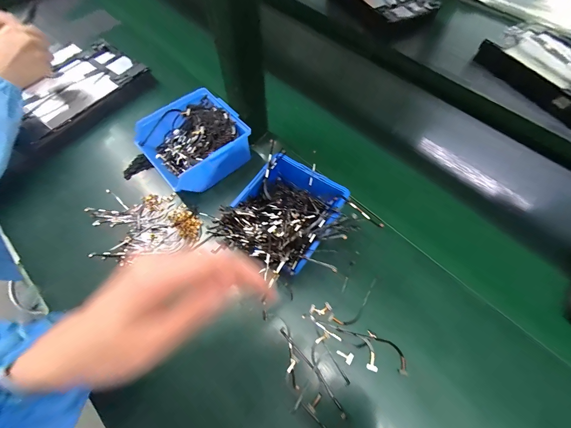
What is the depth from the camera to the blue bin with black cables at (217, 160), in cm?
39.9
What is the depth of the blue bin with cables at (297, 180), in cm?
33.7
